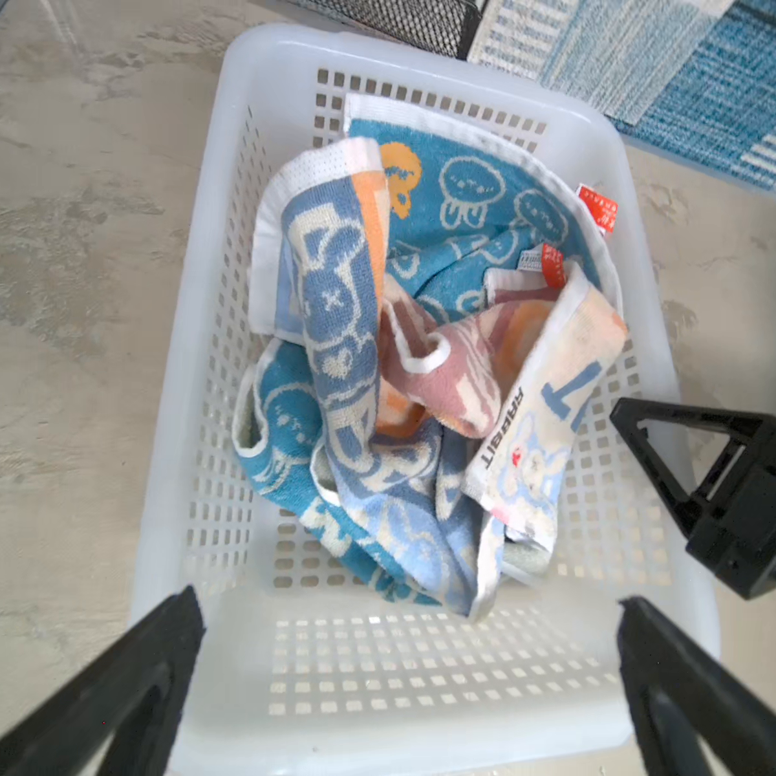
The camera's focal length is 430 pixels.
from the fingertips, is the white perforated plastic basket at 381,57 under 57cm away yes
